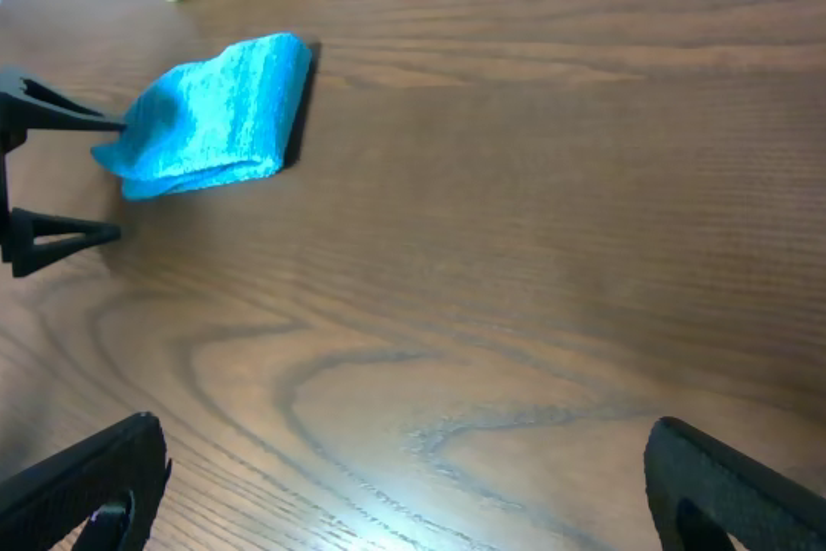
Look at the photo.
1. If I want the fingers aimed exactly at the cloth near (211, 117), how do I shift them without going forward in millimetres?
left 141 mm, up 25 mm
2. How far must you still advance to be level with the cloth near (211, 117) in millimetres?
308 mm
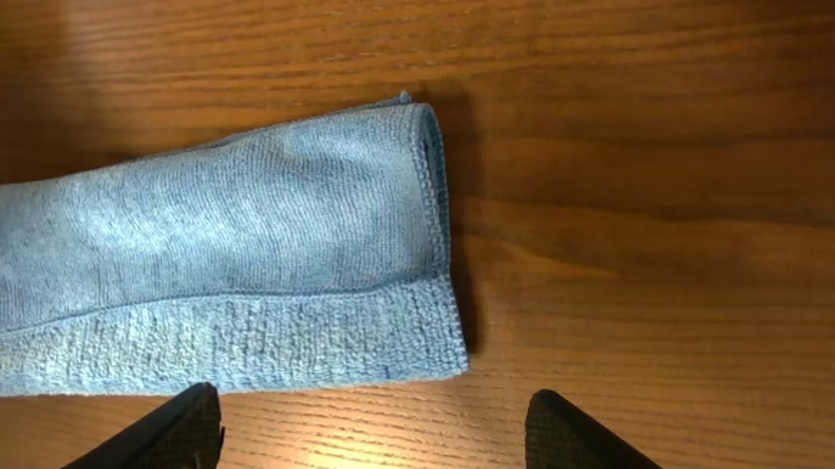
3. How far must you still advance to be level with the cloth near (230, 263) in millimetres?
98 mm
